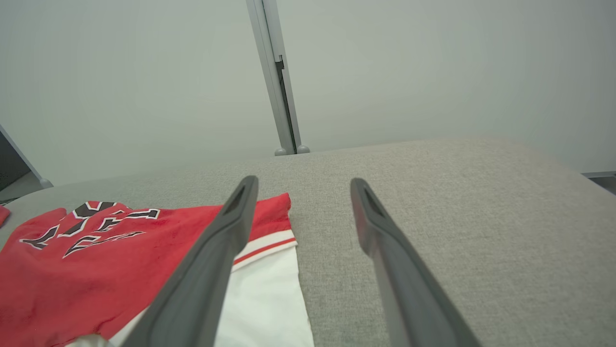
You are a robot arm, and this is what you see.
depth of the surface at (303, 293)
7.5 in

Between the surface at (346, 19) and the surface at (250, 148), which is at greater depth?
The surface at (250, 148)

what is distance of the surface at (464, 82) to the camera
22.8 in

